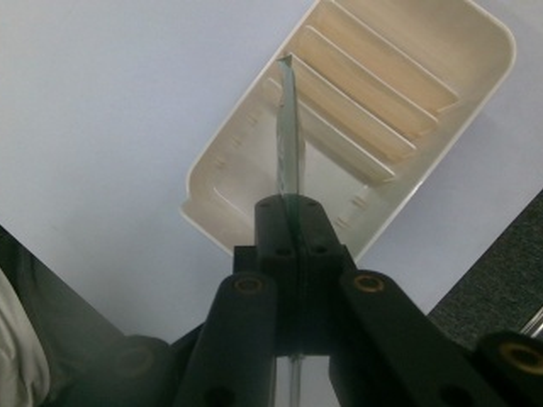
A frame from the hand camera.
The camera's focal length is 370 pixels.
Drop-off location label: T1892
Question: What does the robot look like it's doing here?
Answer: Moving a thin, flat item into or out of a tray

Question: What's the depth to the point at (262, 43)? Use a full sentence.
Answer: The distance from the camera to the point at (262, 43) is 34.7 centimetres.

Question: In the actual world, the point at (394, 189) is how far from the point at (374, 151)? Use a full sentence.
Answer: A straight line from the point at (394, 189) to the point at (374, 151) would be 5.6 centimetres long.

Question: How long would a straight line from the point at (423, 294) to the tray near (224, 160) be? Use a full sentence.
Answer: The vector from the point at (423, 294) to the tray near (224, 160) has a length of 22.9 centimetres.

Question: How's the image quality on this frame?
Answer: Dim and a bit soft

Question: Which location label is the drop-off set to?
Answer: T1892

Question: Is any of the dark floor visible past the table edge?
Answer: Yes, some of it

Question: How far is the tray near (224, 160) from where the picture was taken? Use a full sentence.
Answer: From the lens, the tray near (224, 160) is about 35.0 centimetres away.

